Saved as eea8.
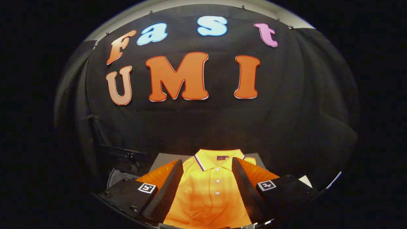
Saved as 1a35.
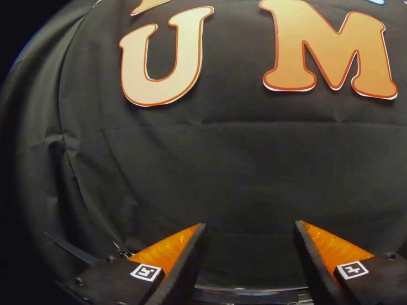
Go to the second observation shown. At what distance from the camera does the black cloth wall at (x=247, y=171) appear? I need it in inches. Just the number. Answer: 18
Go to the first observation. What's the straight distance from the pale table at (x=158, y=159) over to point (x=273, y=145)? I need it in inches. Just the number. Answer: 35
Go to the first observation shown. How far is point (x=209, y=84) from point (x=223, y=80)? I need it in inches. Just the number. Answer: 3
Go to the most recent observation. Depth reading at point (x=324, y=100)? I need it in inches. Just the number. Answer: 13
